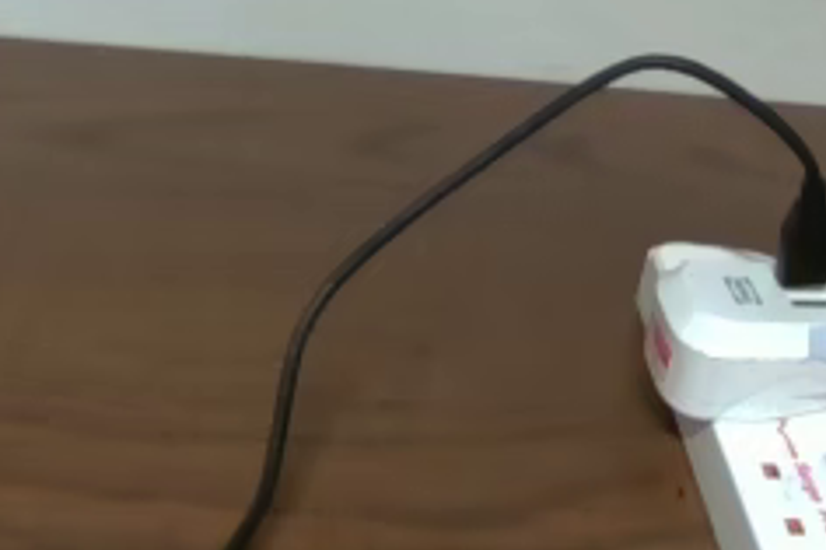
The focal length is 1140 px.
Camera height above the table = 24 centimeters
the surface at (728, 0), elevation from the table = 5 centimeters
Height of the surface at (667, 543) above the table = 0 centimeters
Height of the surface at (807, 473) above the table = 3 centimeters
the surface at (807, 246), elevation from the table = 7 centimeters
